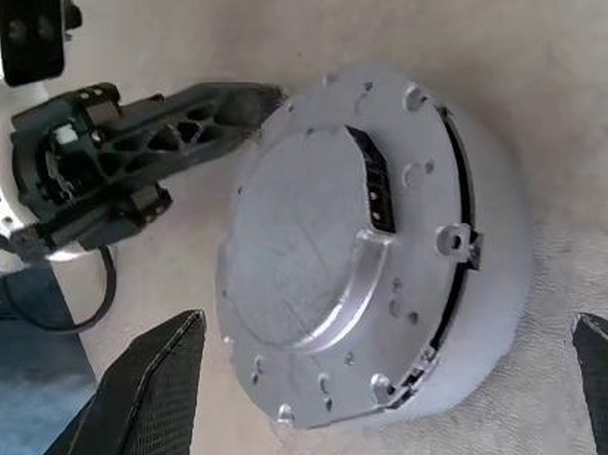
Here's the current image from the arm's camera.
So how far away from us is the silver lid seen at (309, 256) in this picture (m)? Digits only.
0.146

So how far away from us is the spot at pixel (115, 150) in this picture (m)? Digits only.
0.200

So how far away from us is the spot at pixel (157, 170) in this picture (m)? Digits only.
0.207

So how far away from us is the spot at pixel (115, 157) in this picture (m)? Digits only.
0.201

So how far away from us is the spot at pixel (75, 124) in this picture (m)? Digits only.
0.198

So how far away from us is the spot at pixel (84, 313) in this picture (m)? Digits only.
0.354

